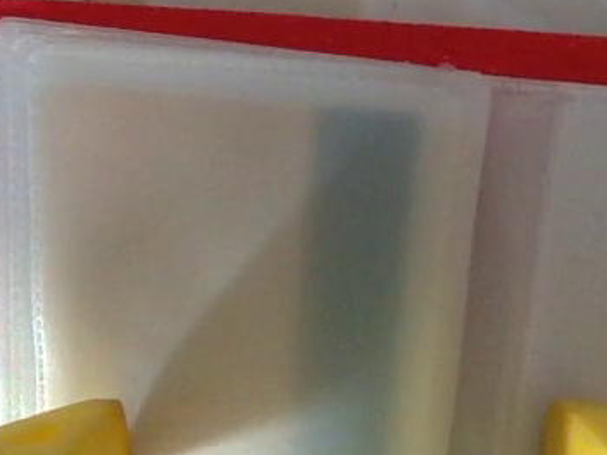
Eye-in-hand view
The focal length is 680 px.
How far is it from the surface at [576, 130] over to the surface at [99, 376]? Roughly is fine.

Roughly 73 millimeters.

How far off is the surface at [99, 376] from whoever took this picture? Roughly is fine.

Roughly 96 millimeters.

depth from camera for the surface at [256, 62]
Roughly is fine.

Roughly 82 millimeters.

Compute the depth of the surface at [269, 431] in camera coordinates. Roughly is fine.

Roughly 93 millimeters.

